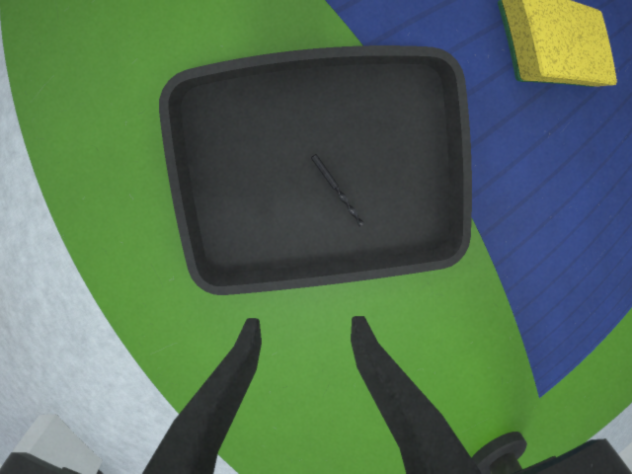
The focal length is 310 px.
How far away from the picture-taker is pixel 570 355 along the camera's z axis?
0.917 ft

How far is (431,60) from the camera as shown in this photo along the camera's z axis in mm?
171

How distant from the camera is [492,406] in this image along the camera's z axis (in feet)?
0.953

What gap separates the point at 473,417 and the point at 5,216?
1.491 meters

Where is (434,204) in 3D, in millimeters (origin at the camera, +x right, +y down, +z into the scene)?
(86, -23, 212)

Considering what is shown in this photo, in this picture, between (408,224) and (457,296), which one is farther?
(457,296)

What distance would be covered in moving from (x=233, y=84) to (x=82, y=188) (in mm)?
146

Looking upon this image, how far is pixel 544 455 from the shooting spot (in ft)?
1.190

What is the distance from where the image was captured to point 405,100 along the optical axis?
0.190m

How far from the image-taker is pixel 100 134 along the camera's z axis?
7.36 inches

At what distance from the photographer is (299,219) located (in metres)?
0.211

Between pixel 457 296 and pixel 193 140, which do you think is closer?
pixel 193 140

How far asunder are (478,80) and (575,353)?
347 mm

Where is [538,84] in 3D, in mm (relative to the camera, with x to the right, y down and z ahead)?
(185, -125, 190)

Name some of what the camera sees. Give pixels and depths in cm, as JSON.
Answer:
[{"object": "sponge", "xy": [558, 42], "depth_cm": 14.9}, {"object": "tray", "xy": [275, 184], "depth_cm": 20.3}]

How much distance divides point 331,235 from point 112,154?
0.574 ft

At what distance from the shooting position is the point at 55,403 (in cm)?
105.0
